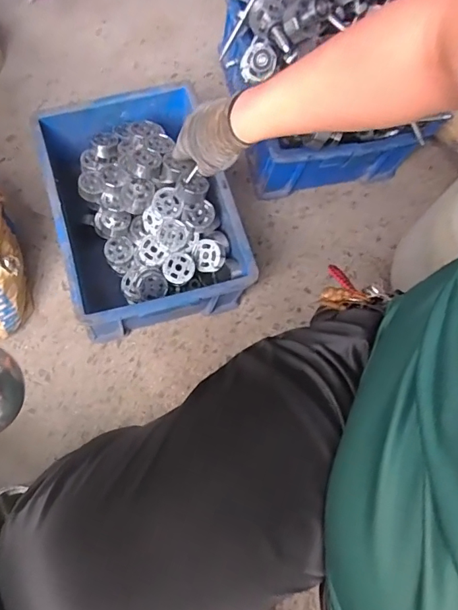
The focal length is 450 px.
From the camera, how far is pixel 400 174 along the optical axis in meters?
1.003

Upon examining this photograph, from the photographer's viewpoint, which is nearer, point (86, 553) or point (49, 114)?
point (86, 553)

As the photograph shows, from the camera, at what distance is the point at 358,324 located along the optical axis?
0.452 m

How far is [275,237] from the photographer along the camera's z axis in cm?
92.5

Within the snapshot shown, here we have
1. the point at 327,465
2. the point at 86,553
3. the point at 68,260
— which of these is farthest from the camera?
the point at 68,260

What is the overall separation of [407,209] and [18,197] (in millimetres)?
781

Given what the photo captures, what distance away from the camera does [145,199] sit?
0.735 m

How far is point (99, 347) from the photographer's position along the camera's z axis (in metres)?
0.794

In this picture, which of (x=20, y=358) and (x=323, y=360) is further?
(x=20, y=358)

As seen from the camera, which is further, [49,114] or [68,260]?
[49,114]

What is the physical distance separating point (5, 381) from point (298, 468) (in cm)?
28.1

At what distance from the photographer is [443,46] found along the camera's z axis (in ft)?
1.277

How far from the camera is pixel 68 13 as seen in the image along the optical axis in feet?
3.372

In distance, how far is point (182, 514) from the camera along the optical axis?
1.033 feet

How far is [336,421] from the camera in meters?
0.373

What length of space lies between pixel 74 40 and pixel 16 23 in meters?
0.133

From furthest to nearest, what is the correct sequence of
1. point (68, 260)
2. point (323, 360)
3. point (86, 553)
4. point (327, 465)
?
point (68, 260)
point (323, 360)
point (327, 465)
point (86, 553)

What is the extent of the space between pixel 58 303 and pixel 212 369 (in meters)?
0.316

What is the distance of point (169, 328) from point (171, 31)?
2.153 feet

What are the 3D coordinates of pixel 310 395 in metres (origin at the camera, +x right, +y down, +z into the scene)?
(0.064, 0.078, 0.386)

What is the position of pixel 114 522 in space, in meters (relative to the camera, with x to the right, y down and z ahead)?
(-0.080, 0.153, 0.289)

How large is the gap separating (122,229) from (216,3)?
658 mm

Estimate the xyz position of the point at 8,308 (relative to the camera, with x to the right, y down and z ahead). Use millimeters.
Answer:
(-380, 8, 714)
